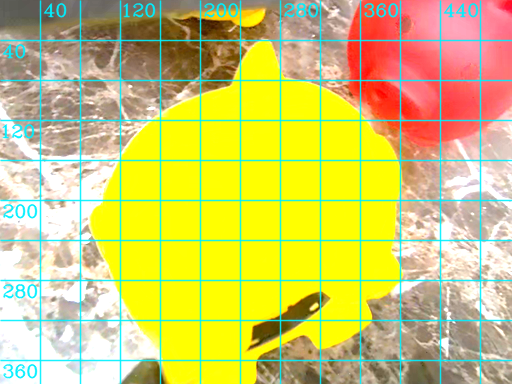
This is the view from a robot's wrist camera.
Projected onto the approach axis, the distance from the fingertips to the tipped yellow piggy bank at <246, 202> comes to 2.4 cm.
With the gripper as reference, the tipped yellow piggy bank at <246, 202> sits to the left.
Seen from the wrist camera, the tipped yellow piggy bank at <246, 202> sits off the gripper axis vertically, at 3.7 cm up.
